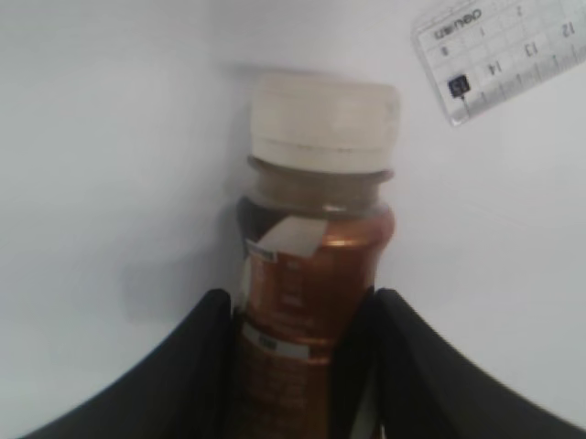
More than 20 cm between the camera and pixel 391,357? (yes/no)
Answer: No.
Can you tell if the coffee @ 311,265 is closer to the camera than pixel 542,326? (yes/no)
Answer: Yes.
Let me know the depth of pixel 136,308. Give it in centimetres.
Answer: The depth of pixel 136,308 is 14.5 cm.
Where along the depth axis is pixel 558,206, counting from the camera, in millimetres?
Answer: Pixel 558,206 lies at roughly 143 mm from the camera.
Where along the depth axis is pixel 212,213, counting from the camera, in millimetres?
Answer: The z-distance from the camera to pixel 212,213 is 135 mm.
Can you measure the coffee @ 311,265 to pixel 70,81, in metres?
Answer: The coffee @ 311,265 and pixel 70,81 sit about 0.082 m from each other.
